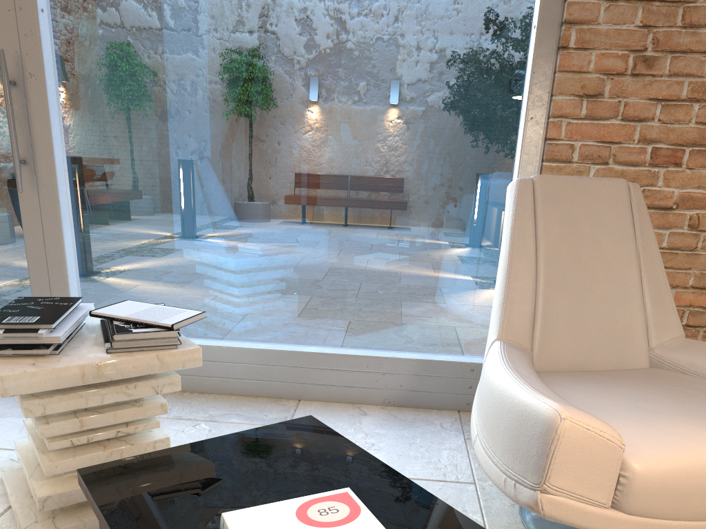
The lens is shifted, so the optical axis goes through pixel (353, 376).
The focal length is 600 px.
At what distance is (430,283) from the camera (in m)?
2.51

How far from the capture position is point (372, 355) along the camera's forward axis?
2.57 meters

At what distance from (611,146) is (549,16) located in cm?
50

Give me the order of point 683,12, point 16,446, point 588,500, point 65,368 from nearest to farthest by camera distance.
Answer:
point 588,500, point 65,368, point 16,446, point 683,12

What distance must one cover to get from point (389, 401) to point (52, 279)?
153 cm

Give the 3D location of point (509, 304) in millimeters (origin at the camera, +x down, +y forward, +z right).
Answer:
(-222, 1857, 482)

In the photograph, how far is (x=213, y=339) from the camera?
266 centimetres

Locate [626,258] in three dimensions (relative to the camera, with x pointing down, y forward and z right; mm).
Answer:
(-383, 1950, 887)

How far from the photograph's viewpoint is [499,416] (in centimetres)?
146

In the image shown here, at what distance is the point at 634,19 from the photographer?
6.75 ft

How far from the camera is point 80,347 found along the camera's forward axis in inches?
63.4

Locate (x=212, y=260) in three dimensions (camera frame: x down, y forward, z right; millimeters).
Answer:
(-490, 2544, -594)

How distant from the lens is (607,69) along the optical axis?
2.11 metres

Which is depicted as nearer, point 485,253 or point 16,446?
point 16,446

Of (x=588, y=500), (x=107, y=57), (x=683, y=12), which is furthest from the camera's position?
(x=107, y=57)

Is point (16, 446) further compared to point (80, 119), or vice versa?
point (80, 119)

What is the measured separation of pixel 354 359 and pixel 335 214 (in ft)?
1.99

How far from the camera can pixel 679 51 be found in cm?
208

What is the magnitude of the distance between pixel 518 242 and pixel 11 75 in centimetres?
201

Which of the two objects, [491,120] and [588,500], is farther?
[491,120]

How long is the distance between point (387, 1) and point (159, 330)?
1513 mm

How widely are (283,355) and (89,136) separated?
1171 mm

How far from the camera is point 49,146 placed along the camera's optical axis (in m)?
2.38
